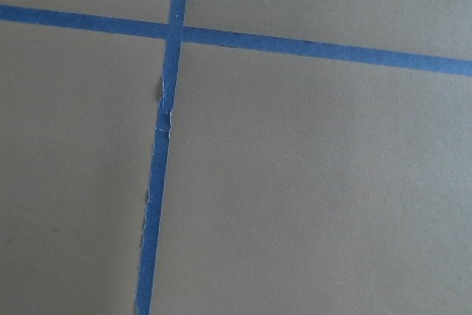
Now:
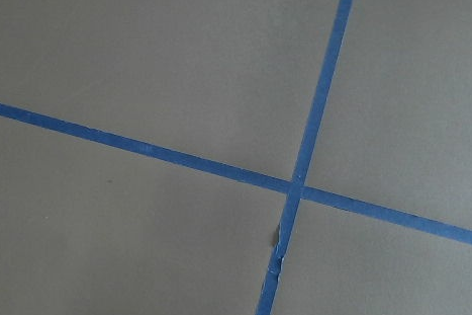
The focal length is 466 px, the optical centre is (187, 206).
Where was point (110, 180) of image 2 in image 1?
out of view
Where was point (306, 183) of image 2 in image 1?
[185, 23]
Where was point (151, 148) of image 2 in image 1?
out of view
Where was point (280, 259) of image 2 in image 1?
[168, 114]
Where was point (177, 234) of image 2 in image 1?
[48, 105]
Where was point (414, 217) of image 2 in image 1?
[308, 43]
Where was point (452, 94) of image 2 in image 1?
out of view
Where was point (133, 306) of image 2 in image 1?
[14, 193]
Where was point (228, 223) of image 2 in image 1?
[104, 83]
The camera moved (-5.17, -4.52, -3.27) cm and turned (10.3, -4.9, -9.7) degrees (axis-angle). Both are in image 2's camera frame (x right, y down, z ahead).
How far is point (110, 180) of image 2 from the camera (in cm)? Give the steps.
In image 1: out of view, so can't triangulate
Depth by eye ≈ 37.9 cm
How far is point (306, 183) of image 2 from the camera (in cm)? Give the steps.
In image 1: (185, 23)
Lens distortion: small
With the camera's turn undone = (185, 23) rotated by (-10.3, 4.9, 9.7) degrees = (247, 119)
Disparity in y = 119 − 183 = -64 px
Pixels from centre = 119 − 206 = -87 px
Depth = (focal length × move down − pixels from centre × move ahead) / disparity = (466 × (-4.52) − (-87) × (-3.27)) / (-64) = (-2106.32 − 284.49) / (-64) = -2390.81 / (-64) = 37.4 cm
